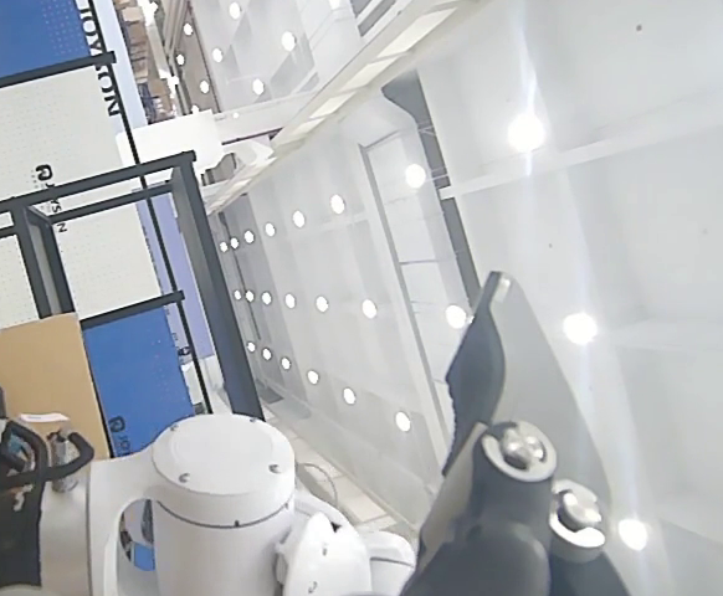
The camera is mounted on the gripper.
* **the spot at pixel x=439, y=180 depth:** 6.10 meters
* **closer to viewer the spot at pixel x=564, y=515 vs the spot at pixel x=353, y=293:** the spot at pixel x=564, y=515
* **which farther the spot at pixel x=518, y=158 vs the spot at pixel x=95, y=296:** the spot at pixel x=518, y=158
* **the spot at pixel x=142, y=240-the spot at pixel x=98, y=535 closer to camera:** the spot at pixel x=98, y=535
